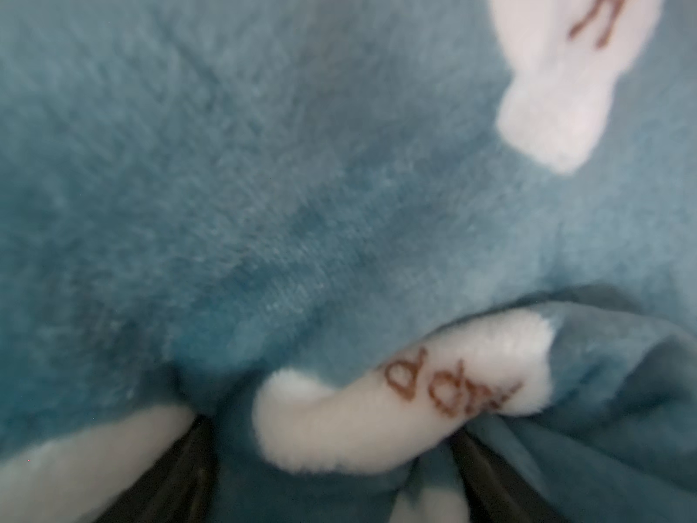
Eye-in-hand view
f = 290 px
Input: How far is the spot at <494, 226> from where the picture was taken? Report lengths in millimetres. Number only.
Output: 68
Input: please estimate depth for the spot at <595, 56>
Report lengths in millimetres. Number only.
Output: 66
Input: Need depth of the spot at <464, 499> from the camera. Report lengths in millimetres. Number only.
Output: 83
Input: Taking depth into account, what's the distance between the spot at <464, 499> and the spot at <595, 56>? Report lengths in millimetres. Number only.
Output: 106
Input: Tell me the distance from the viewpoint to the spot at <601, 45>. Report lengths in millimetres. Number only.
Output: 66
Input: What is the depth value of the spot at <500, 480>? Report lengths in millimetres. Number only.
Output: 69
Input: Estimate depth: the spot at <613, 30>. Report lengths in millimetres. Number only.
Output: 67
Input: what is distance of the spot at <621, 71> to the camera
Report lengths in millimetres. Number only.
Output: 69
